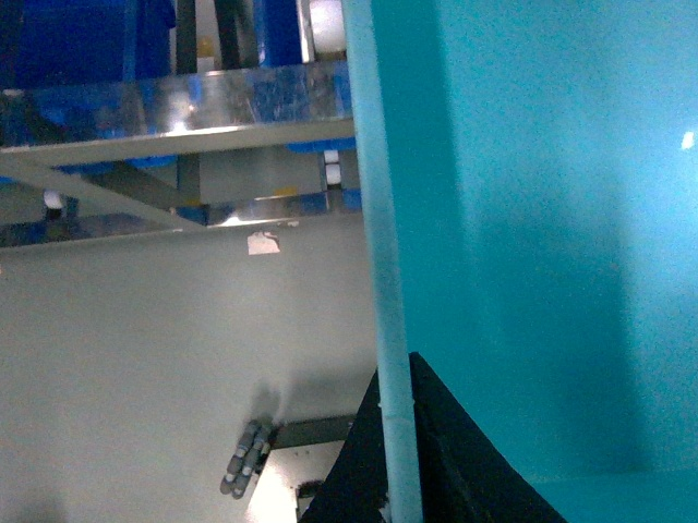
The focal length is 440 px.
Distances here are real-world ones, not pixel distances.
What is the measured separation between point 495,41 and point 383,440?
0.495 feet

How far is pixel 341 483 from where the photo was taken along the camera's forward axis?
0.064m

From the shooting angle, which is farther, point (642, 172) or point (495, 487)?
point (642, 172)

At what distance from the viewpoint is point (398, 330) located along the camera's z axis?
0.074m

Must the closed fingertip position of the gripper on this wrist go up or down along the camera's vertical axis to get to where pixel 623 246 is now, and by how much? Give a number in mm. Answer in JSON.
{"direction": "up", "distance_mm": 32}

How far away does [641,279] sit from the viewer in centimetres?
16.6

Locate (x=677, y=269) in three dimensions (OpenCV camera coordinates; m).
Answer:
(0.123, -0.001, 0.168)

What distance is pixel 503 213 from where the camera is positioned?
16.2 cm

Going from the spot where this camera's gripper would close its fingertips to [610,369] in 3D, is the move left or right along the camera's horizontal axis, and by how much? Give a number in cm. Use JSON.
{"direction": "right", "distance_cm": 8.7}

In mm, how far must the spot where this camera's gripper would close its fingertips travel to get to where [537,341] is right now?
87

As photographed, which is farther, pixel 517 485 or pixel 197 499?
pixel 197 499

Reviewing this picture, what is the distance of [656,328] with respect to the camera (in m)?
0.167

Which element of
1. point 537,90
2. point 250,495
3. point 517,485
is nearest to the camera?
point 517,485

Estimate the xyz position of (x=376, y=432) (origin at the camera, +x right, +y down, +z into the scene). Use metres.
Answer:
(0.003, 0.026, 0.072)

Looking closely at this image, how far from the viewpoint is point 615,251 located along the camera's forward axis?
16.4cm

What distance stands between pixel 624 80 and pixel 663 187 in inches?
1.71

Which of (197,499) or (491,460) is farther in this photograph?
(197,499)

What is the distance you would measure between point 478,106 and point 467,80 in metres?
0.011

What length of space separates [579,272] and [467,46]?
0.094 metres

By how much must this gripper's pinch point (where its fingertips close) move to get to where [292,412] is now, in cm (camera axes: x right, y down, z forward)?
(-14.2, 26.7, 81.1)

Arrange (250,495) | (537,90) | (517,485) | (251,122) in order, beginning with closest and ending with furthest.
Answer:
(517,485), (537,90), (251,122), (250,495)

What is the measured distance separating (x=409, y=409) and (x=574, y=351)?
11.9 cm

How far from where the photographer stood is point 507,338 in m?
0.163

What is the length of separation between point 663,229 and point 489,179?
0.071m

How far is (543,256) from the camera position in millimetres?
163

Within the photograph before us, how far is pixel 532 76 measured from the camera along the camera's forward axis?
6.25 inches

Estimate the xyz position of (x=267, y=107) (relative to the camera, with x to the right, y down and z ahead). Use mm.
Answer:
(-54, -100, 266)
